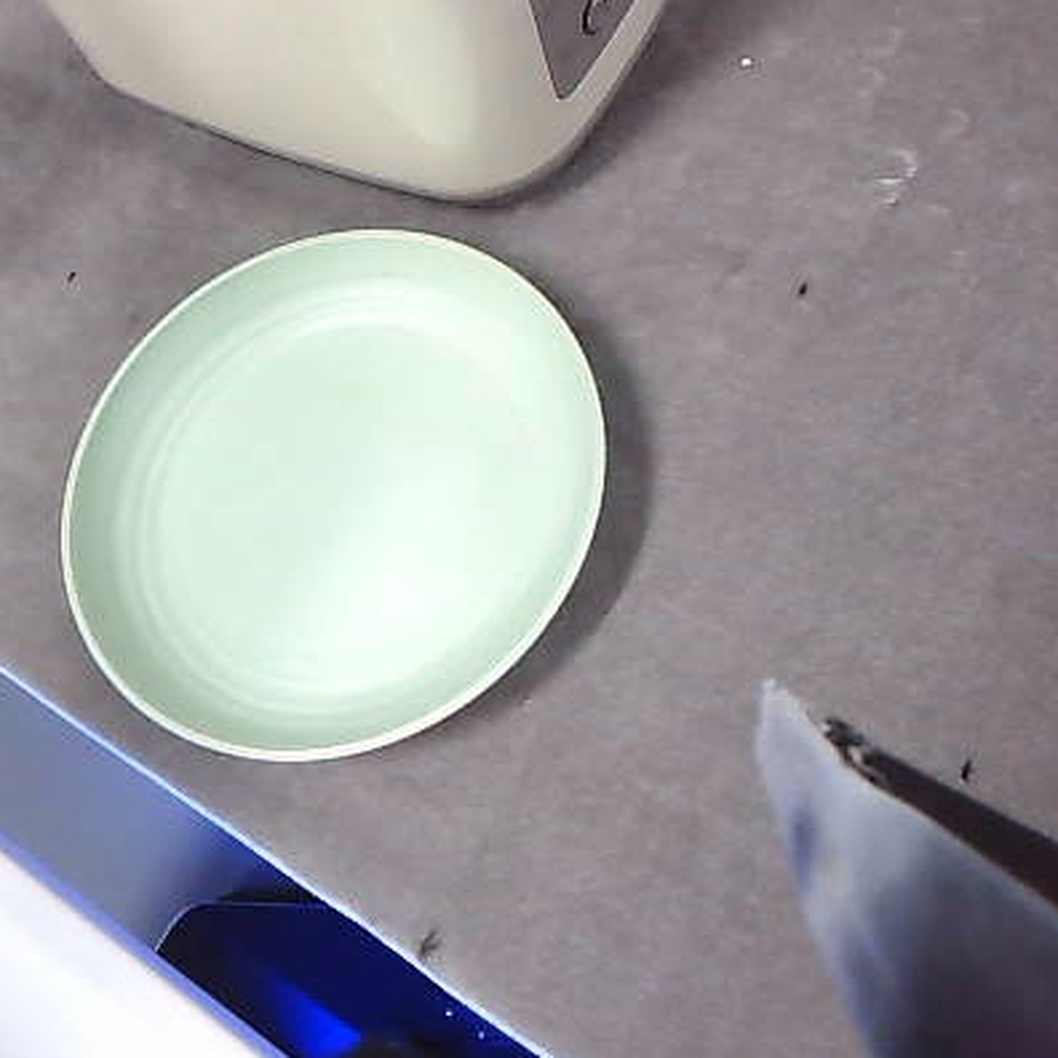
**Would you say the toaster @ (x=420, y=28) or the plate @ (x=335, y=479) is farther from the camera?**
the plate

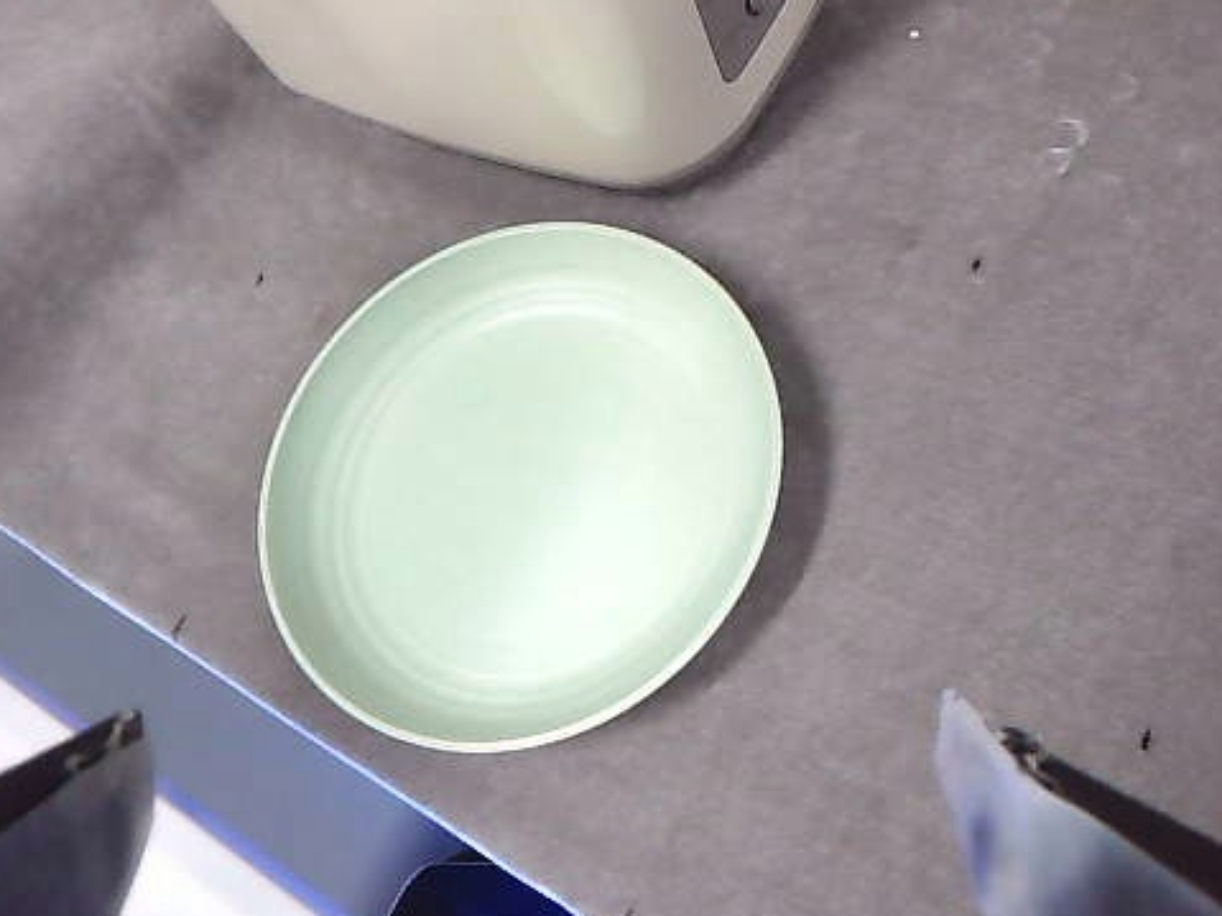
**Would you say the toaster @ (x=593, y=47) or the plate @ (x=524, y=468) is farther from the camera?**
the plate

